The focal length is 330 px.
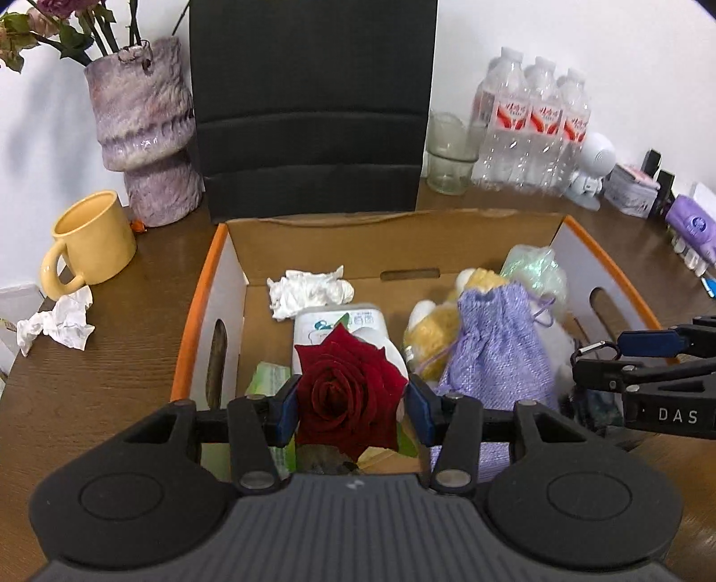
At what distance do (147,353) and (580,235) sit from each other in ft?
1.35

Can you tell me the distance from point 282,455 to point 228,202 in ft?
1.01

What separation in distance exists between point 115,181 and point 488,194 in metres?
0.60

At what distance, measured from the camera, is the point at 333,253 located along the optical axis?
288 mm

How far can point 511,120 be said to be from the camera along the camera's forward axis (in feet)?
1.25

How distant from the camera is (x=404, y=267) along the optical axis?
0.31 meters

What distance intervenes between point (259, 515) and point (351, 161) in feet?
1.19

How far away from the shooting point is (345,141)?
336mm

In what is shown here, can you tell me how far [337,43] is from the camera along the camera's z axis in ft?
0.85

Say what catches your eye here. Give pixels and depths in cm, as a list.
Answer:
- glossy yellow mug (90, 237): 26.6 cm
- white plastic bottle (307, 330): 21.2 cm
- crumpled tissue (308, 292): 23.5 cm
- cardboard box (210, 285): 20.7 cm

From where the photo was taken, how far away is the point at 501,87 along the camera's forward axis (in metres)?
0.36

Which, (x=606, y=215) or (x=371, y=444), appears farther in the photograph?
(x=606, y=215)

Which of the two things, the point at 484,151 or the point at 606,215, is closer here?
the point at 484,151

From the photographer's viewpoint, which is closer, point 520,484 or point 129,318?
point 520,484

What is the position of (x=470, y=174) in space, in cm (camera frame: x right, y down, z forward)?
(16.4, -18.1, 44.2)

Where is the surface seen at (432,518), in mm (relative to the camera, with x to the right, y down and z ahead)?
(13, 38, 48)

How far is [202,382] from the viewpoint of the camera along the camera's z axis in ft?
0.57

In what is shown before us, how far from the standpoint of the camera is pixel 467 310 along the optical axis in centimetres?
17.1
